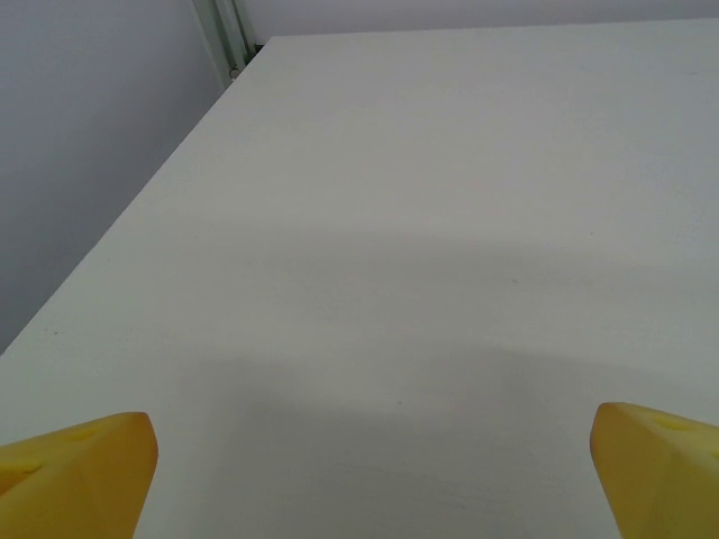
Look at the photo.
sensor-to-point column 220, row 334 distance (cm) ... 20.3
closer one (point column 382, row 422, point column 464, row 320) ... point column 382, row 422
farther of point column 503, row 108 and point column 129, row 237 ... point column 503, row 108
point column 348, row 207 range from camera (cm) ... 25.7
